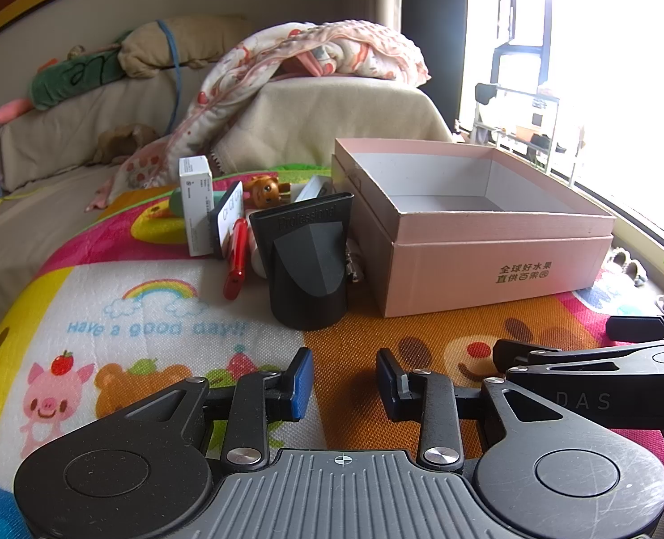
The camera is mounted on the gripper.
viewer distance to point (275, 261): 17.7 cm.
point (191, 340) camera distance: 18.1 cm.
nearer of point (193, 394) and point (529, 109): Point (193, 394).
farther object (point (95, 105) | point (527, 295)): Point (95, 105).
